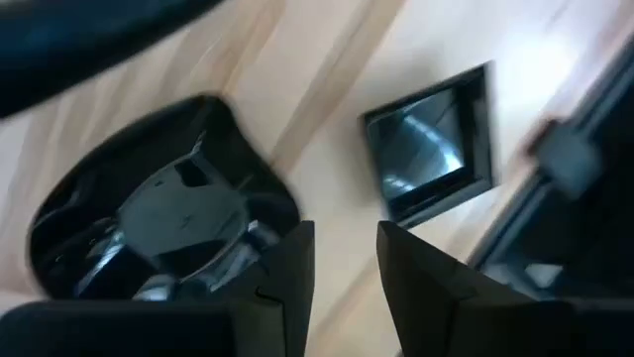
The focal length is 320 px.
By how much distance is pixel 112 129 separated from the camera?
0.117 m

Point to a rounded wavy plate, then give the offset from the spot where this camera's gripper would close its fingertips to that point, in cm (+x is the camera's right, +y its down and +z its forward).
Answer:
[149,228], offset (-7.6, -0.1, 1.4)

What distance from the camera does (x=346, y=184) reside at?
0.515ft

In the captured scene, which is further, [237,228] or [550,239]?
[550,239]

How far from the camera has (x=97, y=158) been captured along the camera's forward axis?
0.111m

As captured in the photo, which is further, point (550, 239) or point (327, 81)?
point (550, 239)

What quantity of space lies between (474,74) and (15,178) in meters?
0.183

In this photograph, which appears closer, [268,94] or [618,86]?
[268,94]

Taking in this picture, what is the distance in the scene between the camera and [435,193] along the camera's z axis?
15.8 cm

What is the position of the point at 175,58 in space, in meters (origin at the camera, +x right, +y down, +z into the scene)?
(-0.052, -0.045, 0.115)

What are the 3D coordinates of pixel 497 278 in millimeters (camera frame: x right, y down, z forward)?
(114, 62, 204)

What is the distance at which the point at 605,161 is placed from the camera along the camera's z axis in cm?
19.8

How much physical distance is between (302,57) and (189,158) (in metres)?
0.059

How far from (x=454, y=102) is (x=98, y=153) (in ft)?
0.479

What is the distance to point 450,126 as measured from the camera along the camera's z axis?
0.152m

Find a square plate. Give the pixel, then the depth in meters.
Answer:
[435,149], 0.152 meters

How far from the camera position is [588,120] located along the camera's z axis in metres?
0.186

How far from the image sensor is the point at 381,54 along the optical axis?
0.138 m

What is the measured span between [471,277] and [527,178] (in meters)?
0.158
